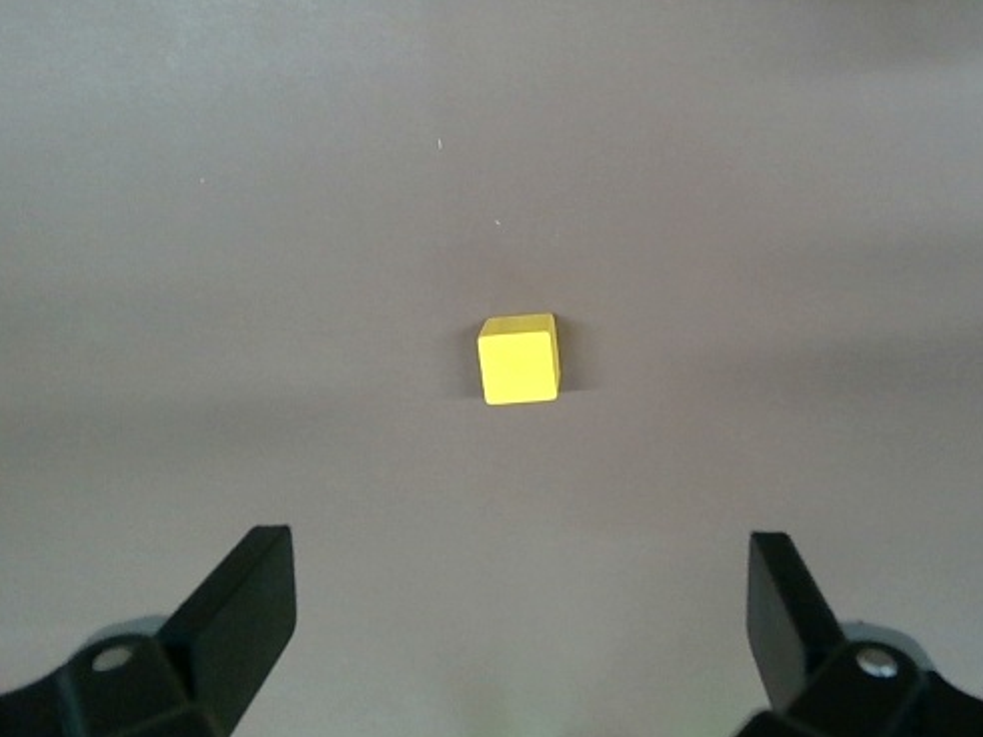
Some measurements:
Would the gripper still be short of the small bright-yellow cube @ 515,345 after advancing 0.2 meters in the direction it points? Yes.
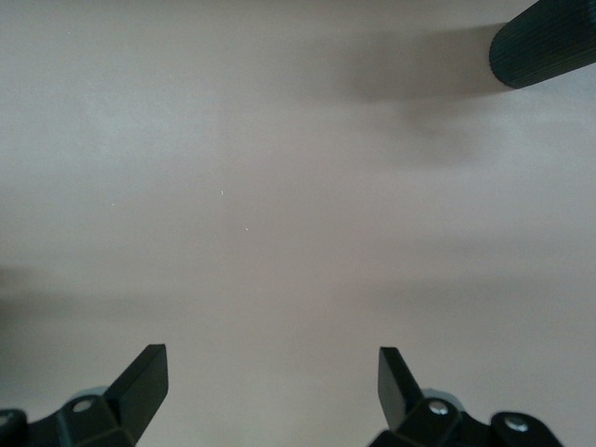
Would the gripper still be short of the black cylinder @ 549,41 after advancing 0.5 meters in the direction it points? No.
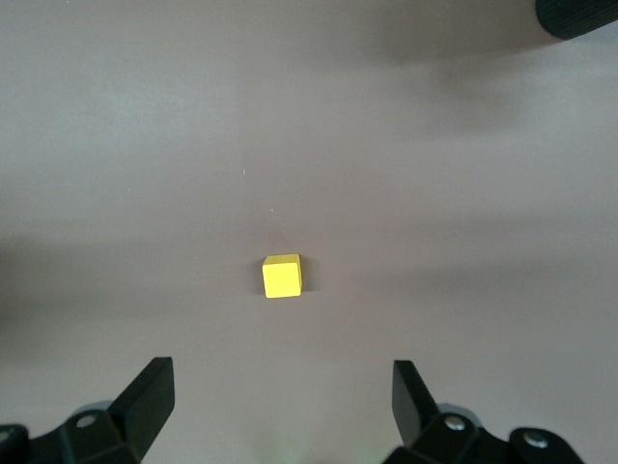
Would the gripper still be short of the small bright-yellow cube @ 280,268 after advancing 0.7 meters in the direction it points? No.
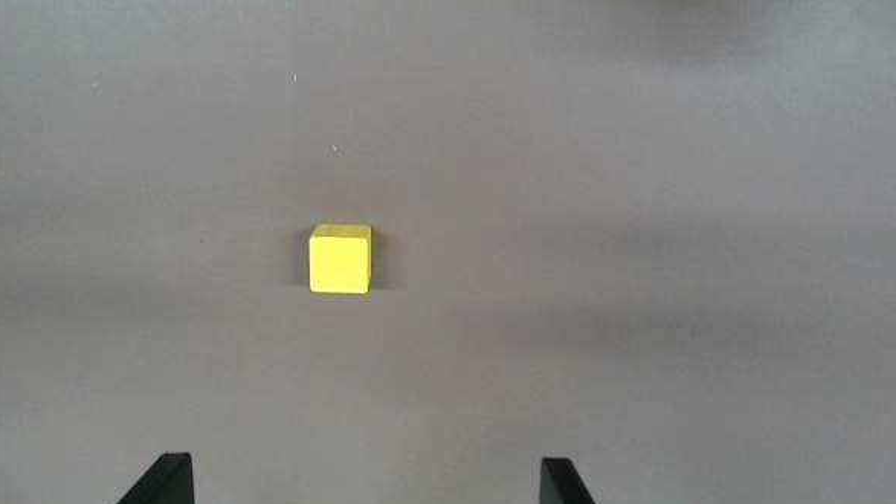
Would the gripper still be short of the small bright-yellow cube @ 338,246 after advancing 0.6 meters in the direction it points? No.
